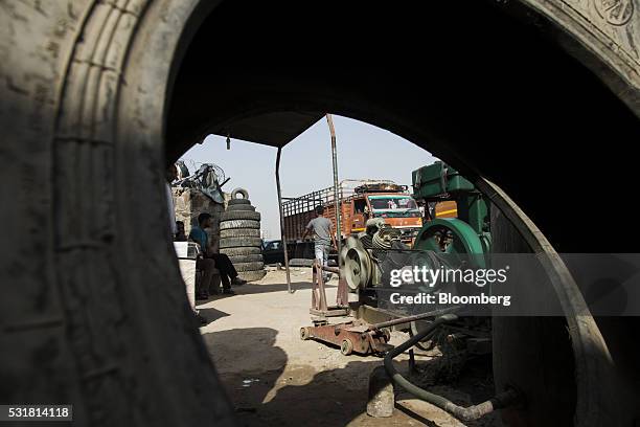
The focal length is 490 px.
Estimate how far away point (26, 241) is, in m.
2.094
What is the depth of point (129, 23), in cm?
222.2
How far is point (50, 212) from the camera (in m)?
2.122
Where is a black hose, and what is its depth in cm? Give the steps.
Location: (436, 398)
Edge pixels: (393, 349), (492, 411)
Size in pixels = sqrt((492 - 393)^2 + (411 - 349)^2) = 117 px
Physical size: about 96.3 cm
Depth = focal length * physical size / size in pixels = 490 * 96.3 / 117 = 403.3 cm
